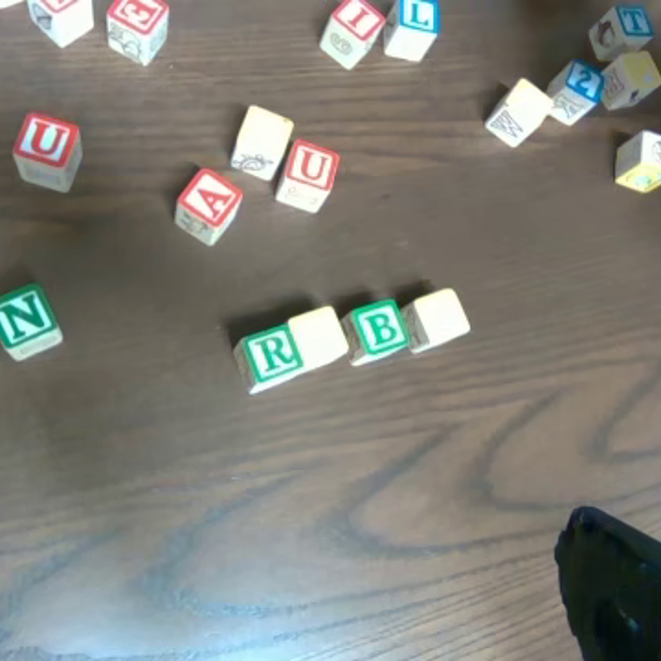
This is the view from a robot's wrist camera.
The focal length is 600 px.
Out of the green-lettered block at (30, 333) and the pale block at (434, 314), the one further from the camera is the pale block.
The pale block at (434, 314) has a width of 0.036 meters.
